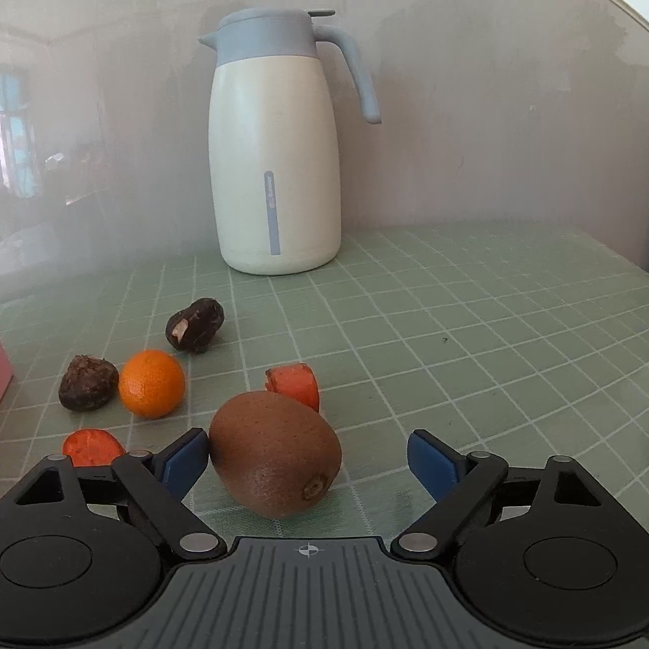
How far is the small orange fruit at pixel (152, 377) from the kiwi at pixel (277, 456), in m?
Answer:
0.09
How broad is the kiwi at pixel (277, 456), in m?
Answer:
0.05
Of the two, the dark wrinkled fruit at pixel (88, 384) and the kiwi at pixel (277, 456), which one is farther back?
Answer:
dark wrinkled fruit
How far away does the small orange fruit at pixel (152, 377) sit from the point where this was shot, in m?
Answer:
0.18
